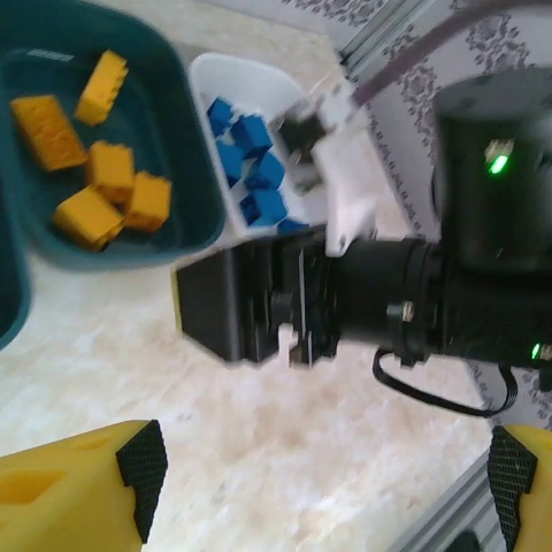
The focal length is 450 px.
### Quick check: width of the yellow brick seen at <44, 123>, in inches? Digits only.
1.5

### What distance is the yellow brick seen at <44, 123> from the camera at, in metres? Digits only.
0.377

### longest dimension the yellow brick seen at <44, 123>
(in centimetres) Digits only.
6.7

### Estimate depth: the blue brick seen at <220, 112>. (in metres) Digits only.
0.503

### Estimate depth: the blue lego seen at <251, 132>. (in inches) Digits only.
20.3

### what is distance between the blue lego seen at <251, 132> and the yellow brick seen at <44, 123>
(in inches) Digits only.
8.3

